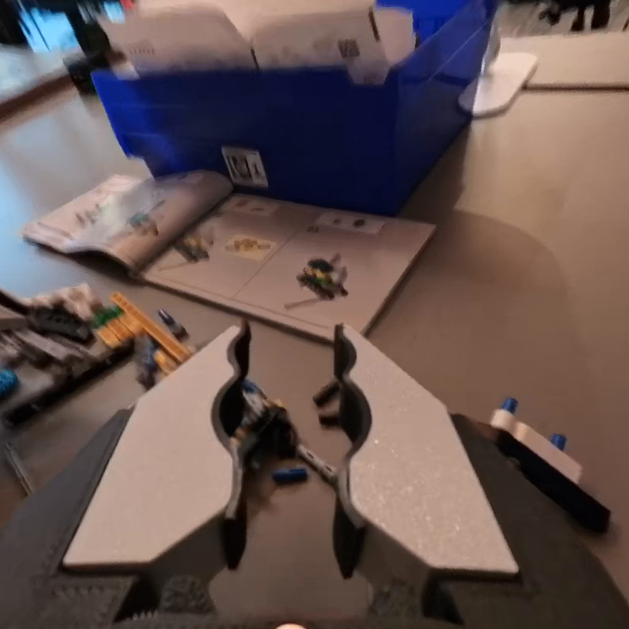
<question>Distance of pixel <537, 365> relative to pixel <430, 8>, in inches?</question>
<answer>13.9 in</answer>
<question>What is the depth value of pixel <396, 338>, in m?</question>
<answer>0.241 m</answer>
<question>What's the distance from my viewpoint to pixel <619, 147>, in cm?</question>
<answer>35.1 cm</answer>
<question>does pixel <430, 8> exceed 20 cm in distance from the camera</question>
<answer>yes</answer>
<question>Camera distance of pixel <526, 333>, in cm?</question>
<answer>22.9 cm</answer>
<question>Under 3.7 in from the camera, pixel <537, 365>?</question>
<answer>no</answer>
